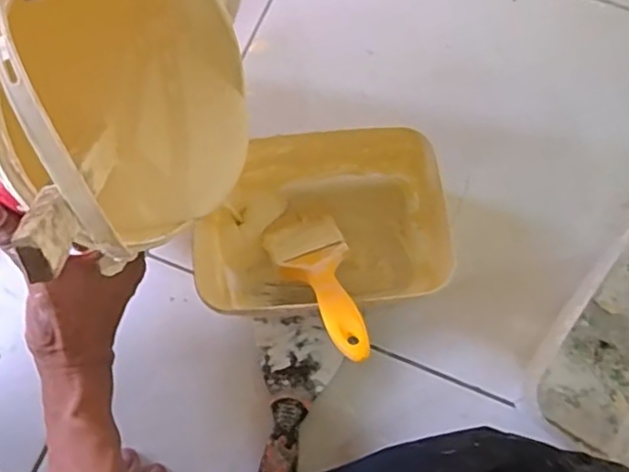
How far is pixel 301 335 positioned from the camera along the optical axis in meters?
0.54

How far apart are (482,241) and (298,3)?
0.30m

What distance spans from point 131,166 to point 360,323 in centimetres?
18.3

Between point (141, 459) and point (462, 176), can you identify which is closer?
point (141, 459)

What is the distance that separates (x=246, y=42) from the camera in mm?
613

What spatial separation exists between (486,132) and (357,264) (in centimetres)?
17.9

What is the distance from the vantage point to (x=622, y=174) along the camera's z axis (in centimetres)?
56.5

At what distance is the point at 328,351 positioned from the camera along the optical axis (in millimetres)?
531

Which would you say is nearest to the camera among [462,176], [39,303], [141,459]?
[39,303]

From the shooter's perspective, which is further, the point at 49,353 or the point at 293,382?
the point at 293,382

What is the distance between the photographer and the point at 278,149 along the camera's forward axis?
513 millimetres

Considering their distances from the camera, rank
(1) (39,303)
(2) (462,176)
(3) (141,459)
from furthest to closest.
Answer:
(2) (462,176), (3) (141,459), (1) (39,303)

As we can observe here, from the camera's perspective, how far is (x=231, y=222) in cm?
55.4

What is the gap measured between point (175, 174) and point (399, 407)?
10.65 inches

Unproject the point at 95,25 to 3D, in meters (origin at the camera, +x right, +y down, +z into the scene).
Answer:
(-0.155, -0.149, 0.438)

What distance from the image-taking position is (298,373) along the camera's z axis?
0.53 metres

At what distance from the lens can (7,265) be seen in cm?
55.6

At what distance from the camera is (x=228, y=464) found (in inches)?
20.28

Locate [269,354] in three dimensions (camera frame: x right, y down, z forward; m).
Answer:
(-0.038, 0.101, 0.532)

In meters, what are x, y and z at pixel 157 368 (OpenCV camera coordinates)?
(-0.135, 0.114, 0.534)

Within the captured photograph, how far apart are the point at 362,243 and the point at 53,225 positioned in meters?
0.32

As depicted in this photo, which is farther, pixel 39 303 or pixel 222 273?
pixel 222 273

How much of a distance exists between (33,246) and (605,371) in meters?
0.46
